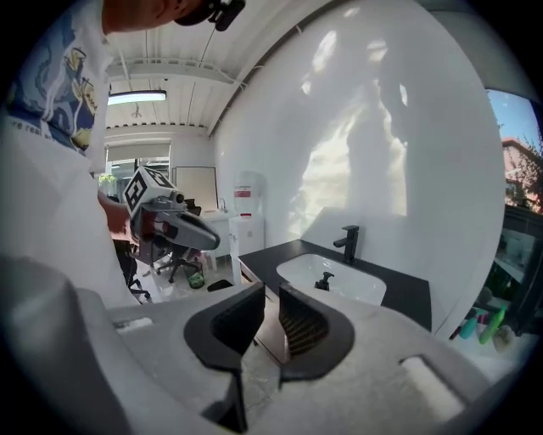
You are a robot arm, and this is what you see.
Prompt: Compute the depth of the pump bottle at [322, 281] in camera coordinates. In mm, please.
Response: approx. 516 mm

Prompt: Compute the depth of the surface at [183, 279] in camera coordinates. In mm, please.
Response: approx. 1447 mm

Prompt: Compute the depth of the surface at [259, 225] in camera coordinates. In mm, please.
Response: approx. 1270 mm

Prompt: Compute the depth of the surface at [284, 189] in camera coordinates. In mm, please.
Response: approx. 1023 mm

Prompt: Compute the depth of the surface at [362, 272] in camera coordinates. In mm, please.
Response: approx. 488 mm

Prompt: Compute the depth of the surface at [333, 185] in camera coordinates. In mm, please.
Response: approx. 685 mm

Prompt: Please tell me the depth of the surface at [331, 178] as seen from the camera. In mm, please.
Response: approx. 688 mm

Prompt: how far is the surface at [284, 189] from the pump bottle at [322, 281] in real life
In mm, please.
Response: approx. 731 mm

